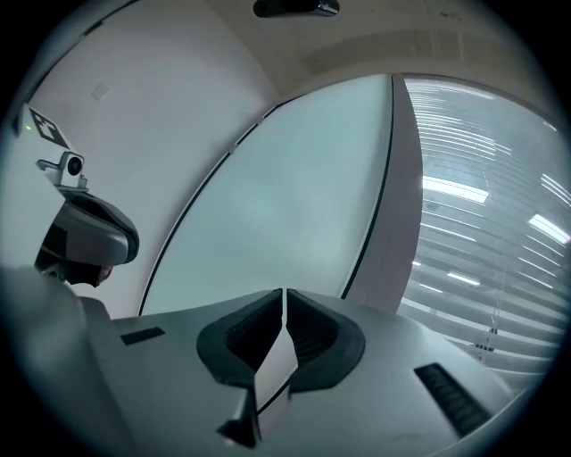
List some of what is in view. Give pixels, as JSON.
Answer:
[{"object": "door", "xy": [294, 205]}]

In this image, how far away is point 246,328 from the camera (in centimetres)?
6.0
